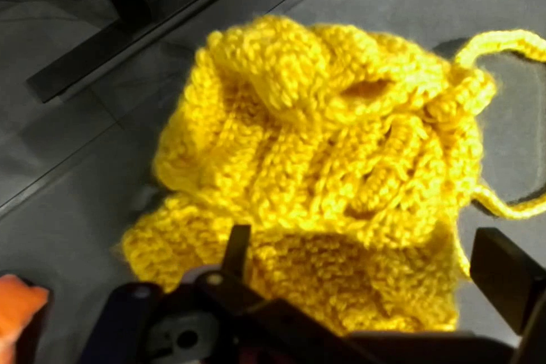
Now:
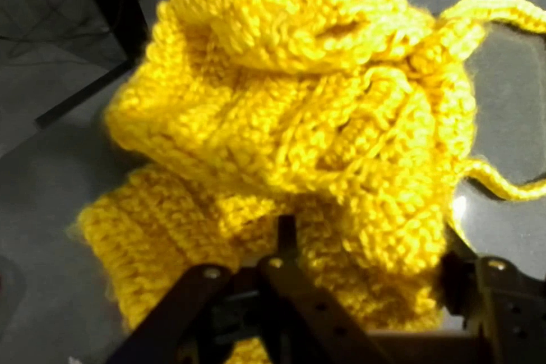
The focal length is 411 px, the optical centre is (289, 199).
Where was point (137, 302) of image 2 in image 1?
hidden
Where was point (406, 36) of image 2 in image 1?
[425, 90]
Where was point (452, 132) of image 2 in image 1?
[460, 173]
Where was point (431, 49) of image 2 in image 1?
[447, 103]
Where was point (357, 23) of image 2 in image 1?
[384, 83]
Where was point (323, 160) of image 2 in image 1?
[350, 206]
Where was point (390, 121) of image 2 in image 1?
[409, 171]
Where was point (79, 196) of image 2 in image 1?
[121, 217]
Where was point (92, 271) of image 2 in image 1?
hidden
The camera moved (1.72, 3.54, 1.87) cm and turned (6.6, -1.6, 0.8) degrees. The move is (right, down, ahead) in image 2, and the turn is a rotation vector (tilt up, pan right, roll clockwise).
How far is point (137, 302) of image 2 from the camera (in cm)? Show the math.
Match in image 1: hidden, so can't triangulate
Depth by eye ≈ 15.3 cm
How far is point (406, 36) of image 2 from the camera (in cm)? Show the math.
Match in image 1: (425, 90)
Lens distortion: small
Corrected for the turn = (425, 90) rotated by (-6.6, 1.6, -0.8) degrees = (433, 137)
Shift in y = 137 − 36 = 101 px
Pixels from centre = 137 − 199 = -62 px
Depth = (focal length × move down − pixels from centre × move ahead) / shift = (411 × 3.54 − (-62) × 1.87) / 101 = (1454.94 − (-115.94)) / 101 = 1570.88 / 101 = 15.6 cm
